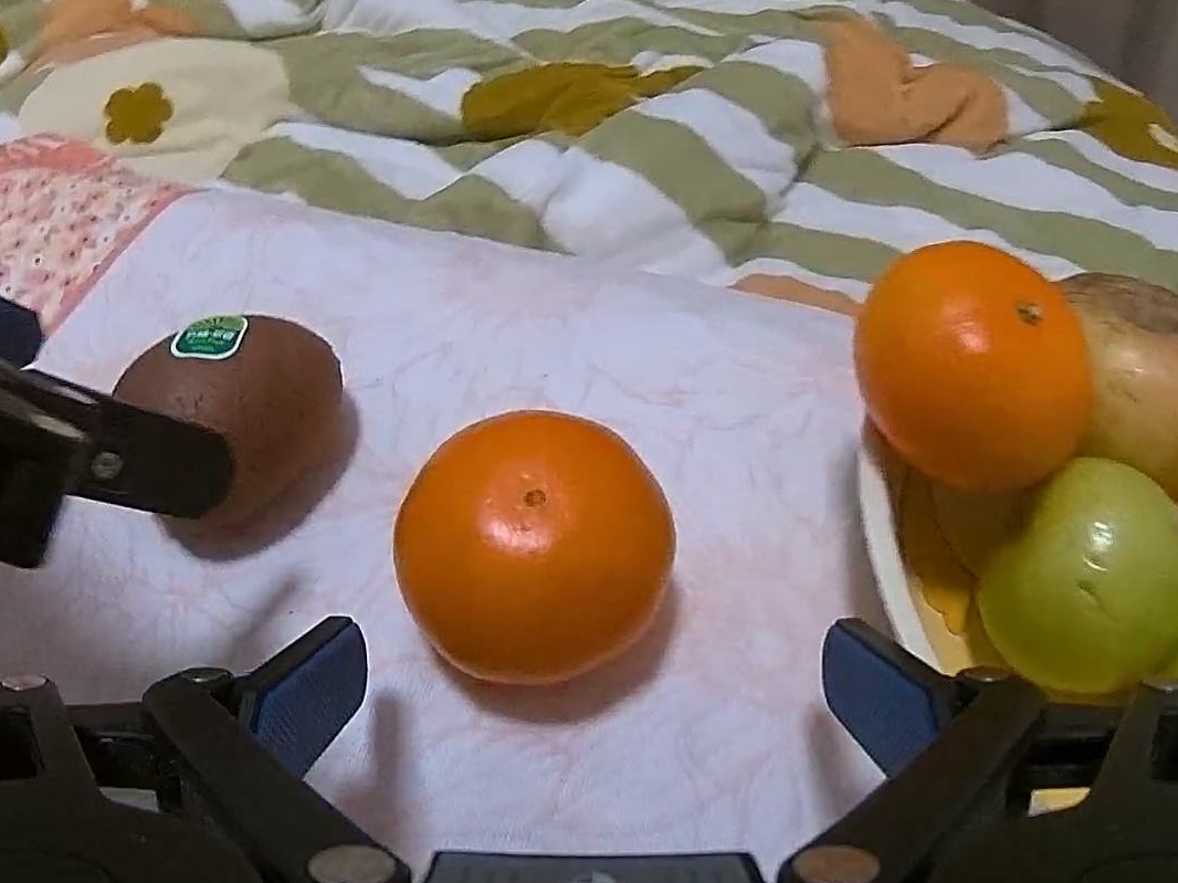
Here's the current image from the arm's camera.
If the orange at pixel (533,544) should be pushed away from the kiwi, do the fingers go on its right or left side in the camera image?
A: left
B: right
A
Where would you grab the kiwi, its right or left side, to pull it out toward the nearest side edge of the image?
A: right
B: left
B
Which of the orange at pixel (533,544) or the kiwi sits with a smaller gap to the image's lower border?
A: the kiwi
B: the orange
B
